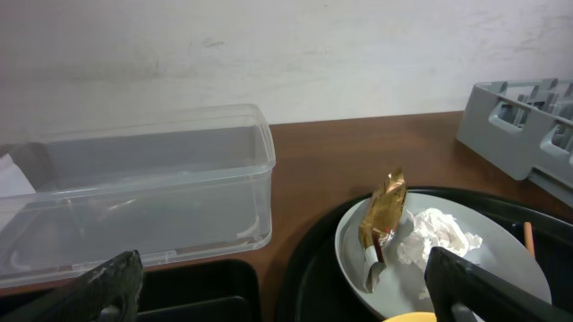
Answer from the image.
Query: Advance the TCP 0.063m along its approach direction: would it remain short of the plate at pixel (502, 256)? Write 1 for yes and 0 for no.
Result: 1
Query: Sideways distance, fingertips to the wrapper at pixel (379, 224)? Roughly is fine.
Result: right by 0.10m
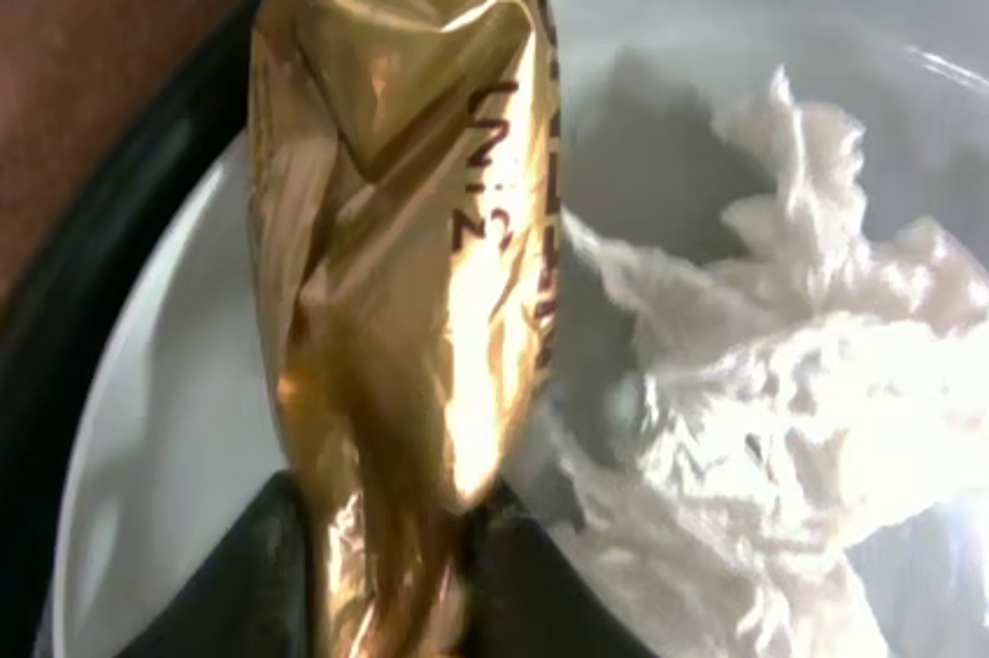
Query: Advance the TCP 0.018m along its approach direction: would it remain short of the plate at pixel (936, 26)? Write 1 for yes and 0 for no.
Result: 1
Query: Sideways distance, fingertips to the plate at pixel (936, 26)? Roughly is fine.
Result: right by 0.08m
